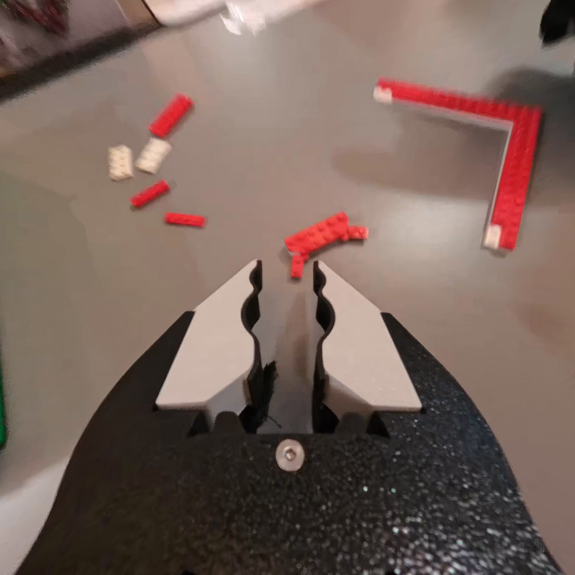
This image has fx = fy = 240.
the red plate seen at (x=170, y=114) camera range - 23 cm.
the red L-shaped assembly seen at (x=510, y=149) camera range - 18 cm.
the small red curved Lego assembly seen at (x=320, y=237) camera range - 17 cm.
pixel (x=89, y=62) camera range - 27 cm.
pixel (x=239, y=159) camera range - 21 cm.
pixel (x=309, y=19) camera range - 26 cm.
